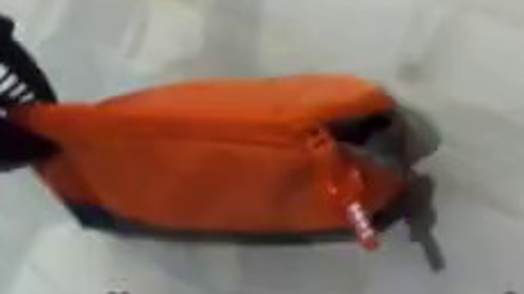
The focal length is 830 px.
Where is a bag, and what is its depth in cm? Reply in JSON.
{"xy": [251, 160], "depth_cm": 39.0}
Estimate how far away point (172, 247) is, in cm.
50.4
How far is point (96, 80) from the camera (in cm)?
55.6
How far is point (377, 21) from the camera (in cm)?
46.4
